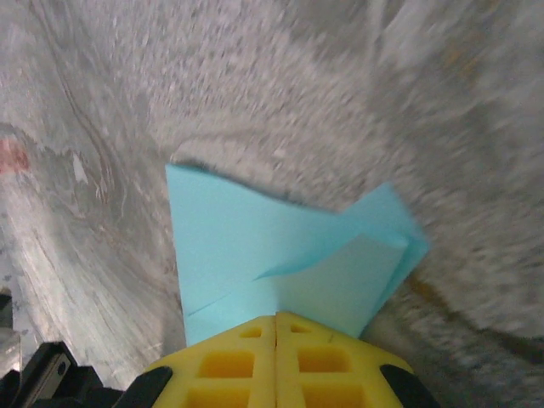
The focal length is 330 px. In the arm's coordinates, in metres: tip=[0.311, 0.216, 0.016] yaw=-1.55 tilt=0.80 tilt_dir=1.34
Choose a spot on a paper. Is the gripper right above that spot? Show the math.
Paper: pixel (257, 255)
Going straight down, the gripper lands at: (283, 326)
Error right in the image ≈ -0.008 m
Error up in the image ≈ 0.020 m
Image right, in the arm's axes = (cos(yaw), sin(yaw)) = (cos(-1.55), sin(-1.55)) = (0.021, -1.000)
Image up, in the arm's axes = (-sin(yaw), cos(yaw)) = (1.000, 0.021)
Move = error right × image right + error up × image up = -0.008 × (0.021, -1.000) + 0.020 × (1.000, 0.021) = (0.020, 0.008) m
Target = tip + move = (0.311, 0.216) + (0.020, 0.008) = (0.331, 0.224) m
Distance to move = √(0.020² + 0.008²) = 0.022 m
Lined up (within 0.02 m)? 0.022 ≥ 0.02, so no
